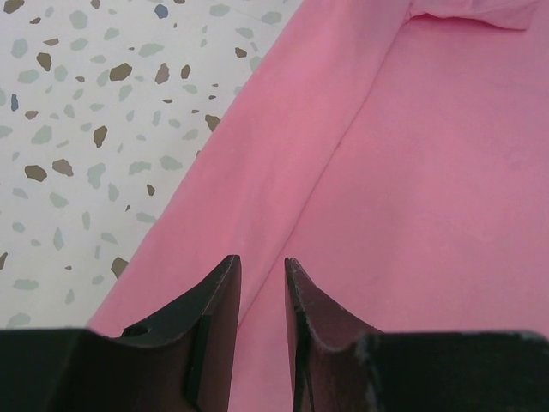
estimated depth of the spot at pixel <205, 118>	11 in.
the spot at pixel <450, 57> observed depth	12 in.
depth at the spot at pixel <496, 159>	11 in.
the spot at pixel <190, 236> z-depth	11 in.
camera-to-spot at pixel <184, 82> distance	12 in.
